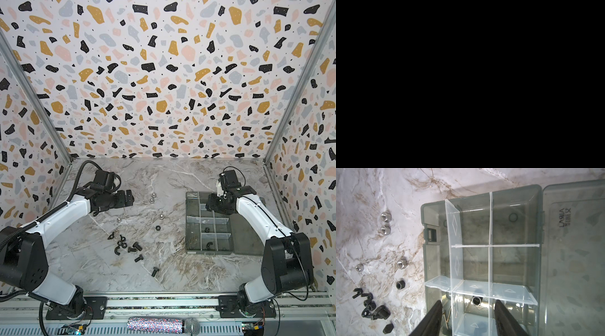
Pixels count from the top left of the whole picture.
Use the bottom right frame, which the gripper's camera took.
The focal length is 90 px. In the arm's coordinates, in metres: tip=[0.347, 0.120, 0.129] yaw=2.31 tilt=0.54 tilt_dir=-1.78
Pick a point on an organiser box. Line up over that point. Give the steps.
Organiser box: pixel (425, 261)
Where the gripper would land: (485, 274)
Offset right in the image ≈ -0.110 m
Offset up in the image ≈ 0.029 m
Image right, in the arm's axes = (cos(yaw), sin(yaw)) = (cos(2.31), sin(2.31)) = (-0.674, 0.739)
Image up, in the arm's axes = (-sin(yaw), cos(yaw)) = (-0.739, -0.674)
Move = offset right · image right + offset up · image up = -0.110 · (-0.674, 0.739) + 0.029 · (-0.739, -0.674) = (0.053, -0.101) m
Target = tip + move = (0.347, 0.120) + (0.053, -0.101) = (0.400, 0.019) m
Length of the move = √(0.053² + (-0.101)²) = 0.114 m
Lined up already (within 0.02 m)? 0.114 ≥ 0.02, so no
